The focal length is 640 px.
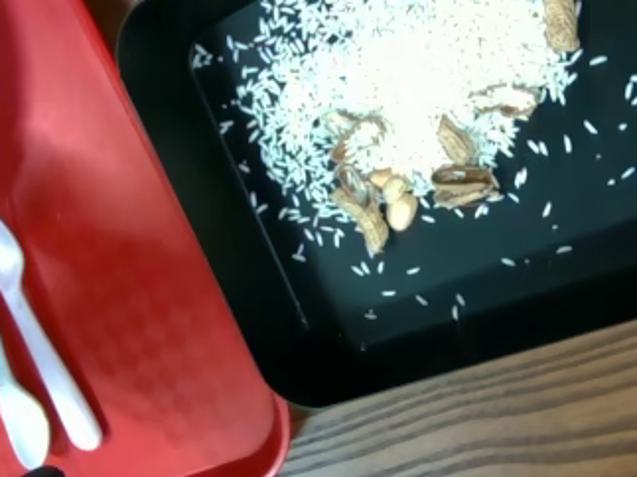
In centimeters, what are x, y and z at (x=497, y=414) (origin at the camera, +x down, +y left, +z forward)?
(8.4, -8.6, 29.5)

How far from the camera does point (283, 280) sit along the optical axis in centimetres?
31.4

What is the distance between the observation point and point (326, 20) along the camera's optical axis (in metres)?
0.277

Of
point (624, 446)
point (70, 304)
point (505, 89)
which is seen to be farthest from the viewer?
point (70, 304)

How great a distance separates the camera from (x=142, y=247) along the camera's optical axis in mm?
340

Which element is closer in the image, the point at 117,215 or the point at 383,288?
the point at 383,288

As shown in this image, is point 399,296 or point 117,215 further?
point 117,215

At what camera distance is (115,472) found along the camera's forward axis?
0.388 metres

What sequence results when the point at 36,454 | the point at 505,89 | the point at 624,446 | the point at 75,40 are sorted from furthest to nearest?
the point at 36,454 → the point at 75,40 → the point at 624,446 → the point at 505,89

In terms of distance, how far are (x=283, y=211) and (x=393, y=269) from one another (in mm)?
59

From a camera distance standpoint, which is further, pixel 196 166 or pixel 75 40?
pixel 75 40

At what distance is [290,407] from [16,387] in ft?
0.555

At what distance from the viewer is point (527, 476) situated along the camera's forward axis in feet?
0.974

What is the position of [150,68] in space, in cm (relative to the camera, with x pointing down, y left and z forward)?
(-7.4, 7.2, 28.8)

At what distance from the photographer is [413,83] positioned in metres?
0.267

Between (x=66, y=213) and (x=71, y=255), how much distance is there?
0.075 feet

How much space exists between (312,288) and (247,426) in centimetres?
9.1

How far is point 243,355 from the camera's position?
33.5 centimetres

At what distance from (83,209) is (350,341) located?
15.7 centimetres

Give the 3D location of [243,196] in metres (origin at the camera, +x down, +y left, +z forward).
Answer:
(-0.020, 0.035, 0.311)

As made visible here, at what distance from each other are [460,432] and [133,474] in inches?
7.88

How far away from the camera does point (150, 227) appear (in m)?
0.336

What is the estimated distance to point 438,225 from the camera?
0.920ft
